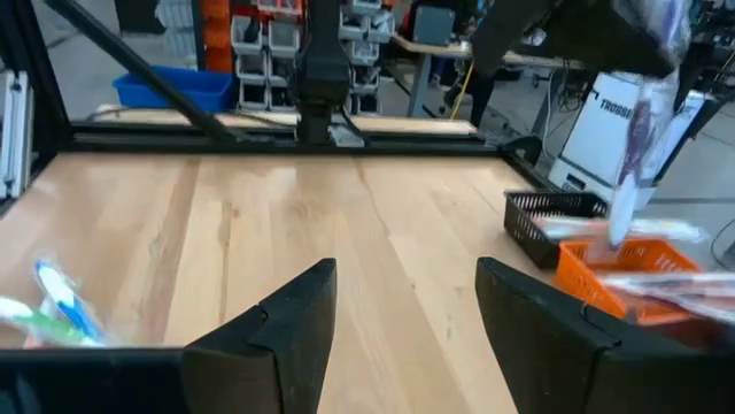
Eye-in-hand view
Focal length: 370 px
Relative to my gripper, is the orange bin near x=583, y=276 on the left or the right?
right

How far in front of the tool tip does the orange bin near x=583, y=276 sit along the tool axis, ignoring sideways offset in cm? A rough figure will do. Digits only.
23

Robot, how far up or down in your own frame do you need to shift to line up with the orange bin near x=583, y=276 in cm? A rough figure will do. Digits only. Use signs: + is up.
-14

